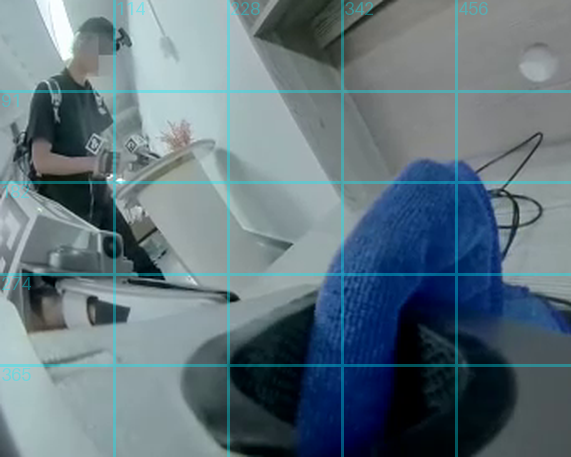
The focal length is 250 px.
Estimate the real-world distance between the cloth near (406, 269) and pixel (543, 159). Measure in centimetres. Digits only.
30.2
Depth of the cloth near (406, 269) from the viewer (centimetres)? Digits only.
7.8
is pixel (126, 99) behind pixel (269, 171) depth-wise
yes
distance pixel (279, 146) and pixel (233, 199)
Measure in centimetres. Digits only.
103.9
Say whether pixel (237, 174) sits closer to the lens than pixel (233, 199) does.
yes
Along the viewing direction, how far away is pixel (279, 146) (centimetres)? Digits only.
84.1
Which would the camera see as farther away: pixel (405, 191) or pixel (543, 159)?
pixel (543, 159)
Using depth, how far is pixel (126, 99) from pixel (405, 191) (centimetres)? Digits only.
415.3
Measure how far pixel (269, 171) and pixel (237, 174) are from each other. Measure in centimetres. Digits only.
41.3
